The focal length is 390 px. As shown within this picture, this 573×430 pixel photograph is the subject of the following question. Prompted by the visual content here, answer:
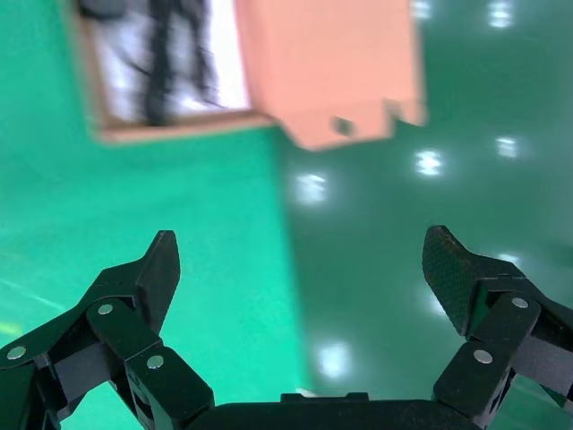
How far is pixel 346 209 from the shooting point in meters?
0.54

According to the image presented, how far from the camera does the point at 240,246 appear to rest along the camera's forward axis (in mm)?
466

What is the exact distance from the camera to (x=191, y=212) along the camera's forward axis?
431 mm

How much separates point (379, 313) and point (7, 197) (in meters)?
0.49

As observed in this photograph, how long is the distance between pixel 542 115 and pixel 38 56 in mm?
776

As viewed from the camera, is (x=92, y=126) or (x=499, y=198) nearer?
(x=92, y=126)

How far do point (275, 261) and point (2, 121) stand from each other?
31.7 cm

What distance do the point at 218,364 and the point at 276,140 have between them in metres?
0.28

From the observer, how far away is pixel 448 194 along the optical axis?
0.62 metres

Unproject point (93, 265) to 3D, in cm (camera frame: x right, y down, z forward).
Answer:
(-19.0, 5.0, 37.8)

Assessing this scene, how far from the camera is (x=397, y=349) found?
24.40 inches

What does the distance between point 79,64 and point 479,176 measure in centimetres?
59.7

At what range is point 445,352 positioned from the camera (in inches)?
26.98

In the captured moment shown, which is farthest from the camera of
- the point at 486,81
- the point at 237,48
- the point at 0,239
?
the point at 486,81

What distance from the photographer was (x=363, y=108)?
483 millimetres

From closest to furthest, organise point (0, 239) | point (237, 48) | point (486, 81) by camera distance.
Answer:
point (0, 239)
point (237, 48)
point (486, 81)

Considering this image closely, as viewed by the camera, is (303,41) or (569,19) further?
(569,19)

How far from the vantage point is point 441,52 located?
56.5 cm

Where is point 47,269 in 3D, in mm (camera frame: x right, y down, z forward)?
(-223, 51, 356)

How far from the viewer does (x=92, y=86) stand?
371mm

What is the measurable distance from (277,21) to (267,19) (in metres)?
0.01

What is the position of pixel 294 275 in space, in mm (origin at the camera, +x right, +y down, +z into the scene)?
(10, 79, 510)
